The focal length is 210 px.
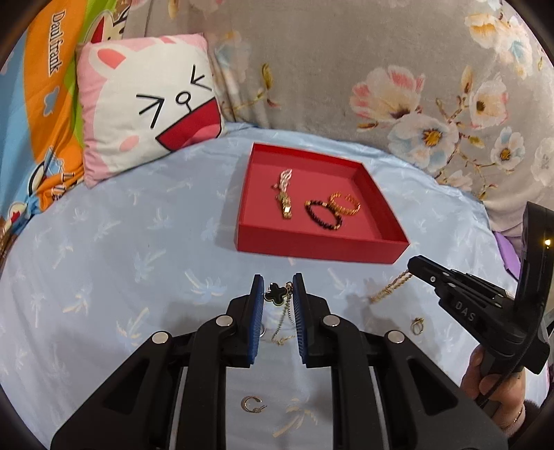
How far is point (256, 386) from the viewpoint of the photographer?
0.154 m

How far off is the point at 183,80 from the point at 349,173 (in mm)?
424

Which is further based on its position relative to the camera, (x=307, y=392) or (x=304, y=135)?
(x=304, y=135)

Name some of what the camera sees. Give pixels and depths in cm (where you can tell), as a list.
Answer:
- pearl-and-gold bracelet (284, 195)
- cat-face pillow (145, 110): 30.9 cm
- black clover pendant (277, 294): 12.5 cm
- gold ring (417, 325)
- red tray (321, 249): 26.4 cm
- gold hoop earring (252, 404)

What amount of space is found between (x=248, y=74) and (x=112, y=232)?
0.478 metres

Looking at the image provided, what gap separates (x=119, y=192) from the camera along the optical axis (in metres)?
0.300

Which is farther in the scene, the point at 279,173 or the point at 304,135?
the point at 304,135

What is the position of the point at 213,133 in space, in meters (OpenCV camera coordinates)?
(-0.152, -0.219, 0.461)

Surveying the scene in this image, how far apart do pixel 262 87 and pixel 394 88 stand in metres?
0.338

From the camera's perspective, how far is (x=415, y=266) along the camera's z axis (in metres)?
0.183

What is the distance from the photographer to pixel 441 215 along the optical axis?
425 millimetres

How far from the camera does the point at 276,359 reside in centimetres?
17.7

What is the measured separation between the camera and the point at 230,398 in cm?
14.1

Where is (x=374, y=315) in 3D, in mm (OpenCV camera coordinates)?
(122, 113, 230)

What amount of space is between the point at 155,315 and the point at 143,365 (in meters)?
0.166

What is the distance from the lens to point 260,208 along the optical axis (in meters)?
0.334

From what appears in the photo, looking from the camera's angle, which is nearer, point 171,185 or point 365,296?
point 365,296

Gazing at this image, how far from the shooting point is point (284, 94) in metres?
0.476
